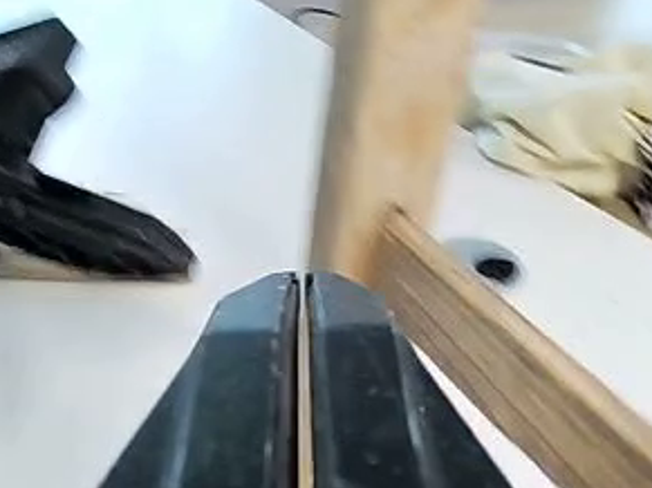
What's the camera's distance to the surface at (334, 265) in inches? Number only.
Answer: 7.5
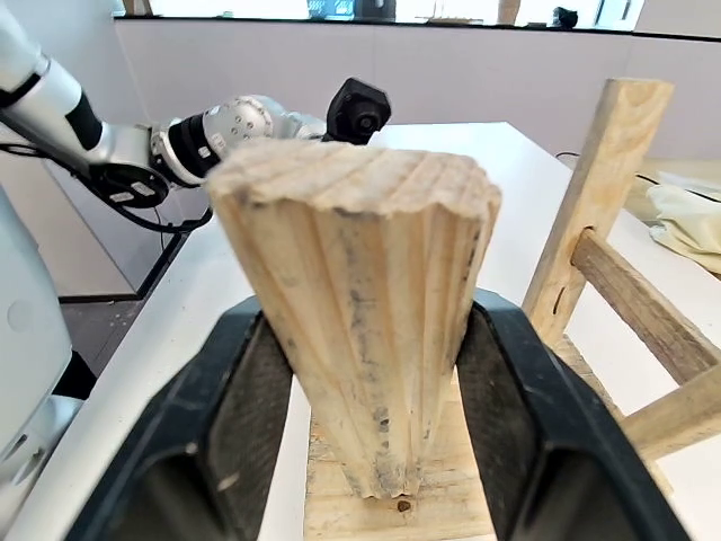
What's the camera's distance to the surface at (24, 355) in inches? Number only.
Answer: 8.9
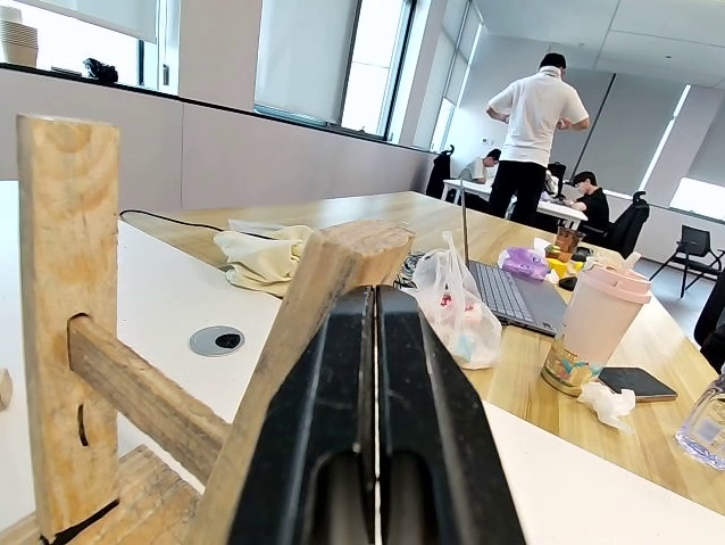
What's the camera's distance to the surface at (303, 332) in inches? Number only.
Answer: 4.1
